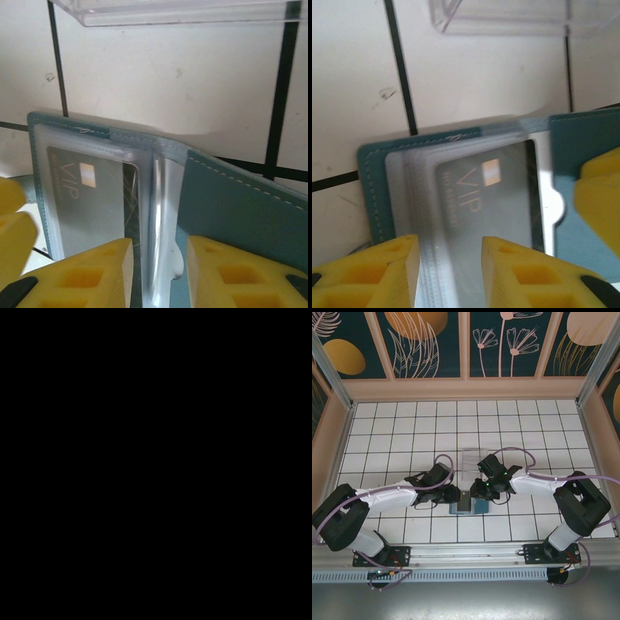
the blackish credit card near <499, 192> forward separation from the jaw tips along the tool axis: 28 mm
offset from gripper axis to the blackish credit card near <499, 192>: Right 23 mm, up 5 mm
